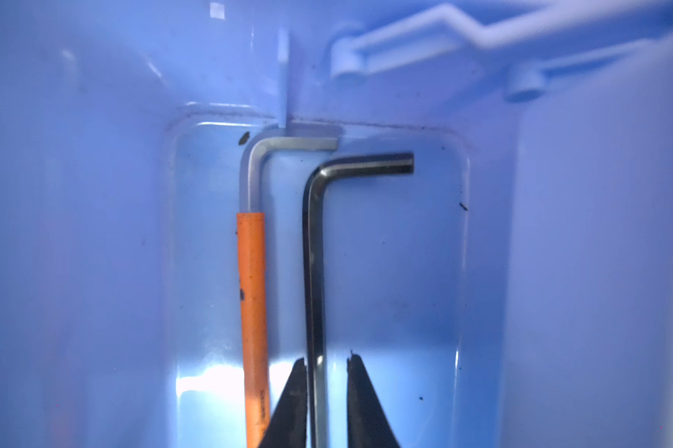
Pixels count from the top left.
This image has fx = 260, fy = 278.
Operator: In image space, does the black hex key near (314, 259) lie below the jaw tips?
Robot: no
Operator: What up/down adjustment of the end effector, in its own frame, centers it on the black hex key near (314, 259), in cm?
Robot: up 2.4 centimetres
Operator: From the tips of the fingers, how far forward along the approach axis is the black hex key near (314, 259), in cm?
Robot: 3.4 centimetres
